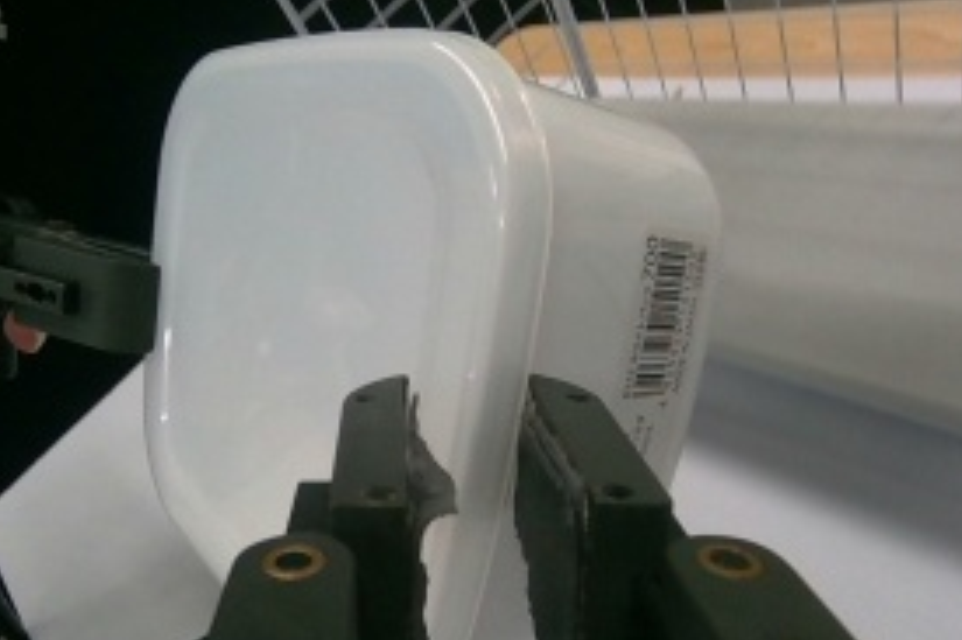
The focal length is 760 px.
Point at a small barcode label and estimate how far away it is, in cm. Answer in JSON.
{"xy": [673, 257], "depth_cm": 14.1}
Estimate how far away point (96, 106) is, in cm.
102.0
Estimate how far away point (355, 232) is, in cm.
13.6
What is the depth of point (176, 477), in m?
0.210
